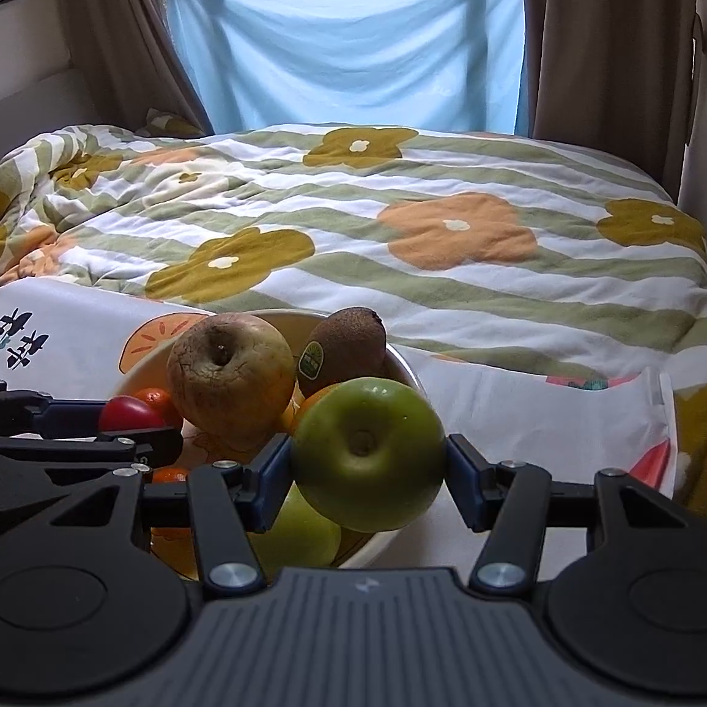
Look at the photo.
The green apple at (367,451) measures 4.3 centimeters across.
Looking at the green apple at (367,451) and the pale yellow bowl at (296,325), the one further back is the pale yellow bowl.
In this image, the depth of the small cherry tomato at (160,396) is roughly 24.5 centimeters.
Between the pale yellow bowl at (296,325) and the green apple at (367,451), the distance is 18.8 centimeters.
